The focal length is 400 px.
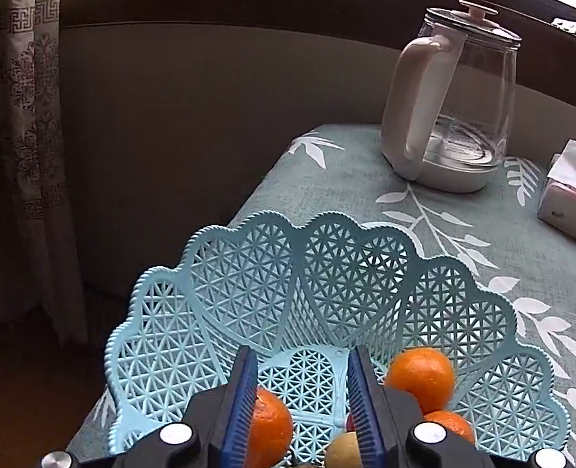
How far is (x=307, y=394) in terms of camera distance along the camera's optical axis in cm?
19.9

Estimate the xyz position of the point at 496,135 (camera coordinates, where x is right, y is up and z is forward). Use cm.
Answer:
(23.5, 11.5, 40.3)

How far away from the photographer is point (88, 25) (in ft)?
2.200

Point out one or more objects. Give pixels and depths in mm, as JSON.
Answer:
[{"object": "pale yellowish fruit", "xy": [346, 461], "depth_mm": 142}, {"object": "light blue basket", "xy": [239, 275], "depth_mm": 218}]

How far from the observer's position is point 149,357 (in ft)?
0.520

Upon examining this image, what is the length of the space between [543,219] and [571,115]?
0.888 ft

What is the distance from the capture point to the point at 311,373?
0.211 meters

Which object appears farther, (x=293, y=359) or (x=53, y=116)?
(x=53, y=116)

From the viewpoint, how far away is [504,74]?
1.187 feet

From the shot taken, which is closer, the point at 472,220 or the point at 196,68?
the point at 472,220

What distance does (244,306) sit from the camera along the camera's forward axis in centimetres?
21.9

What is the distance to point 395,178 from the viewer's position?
1.411 ft

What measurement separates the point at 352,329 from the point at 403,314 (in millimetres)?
33

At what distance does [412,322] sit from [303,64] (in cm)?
50.7

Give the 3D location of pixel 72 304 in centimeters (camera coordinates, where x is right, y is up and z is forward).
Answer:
(-55.5, -17.4, 91.5)

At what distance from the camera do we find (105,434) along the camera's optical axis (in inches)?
6.59

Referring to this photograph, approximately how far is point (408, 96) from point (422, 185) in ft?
0.399

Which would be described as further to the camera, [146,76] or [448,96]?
[146,76]
